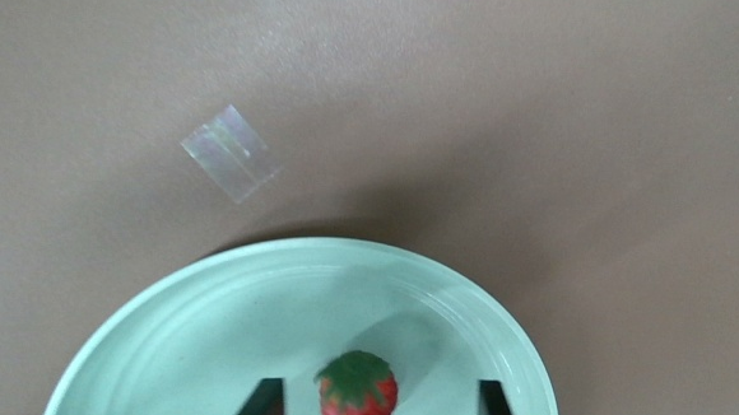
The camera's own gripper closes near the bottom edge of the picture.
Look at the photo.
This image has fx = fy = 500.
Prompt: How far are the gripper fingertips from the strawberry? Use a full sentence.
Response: Distance from the claw tips to the strawberry is estimated at 2.3 centimeters.

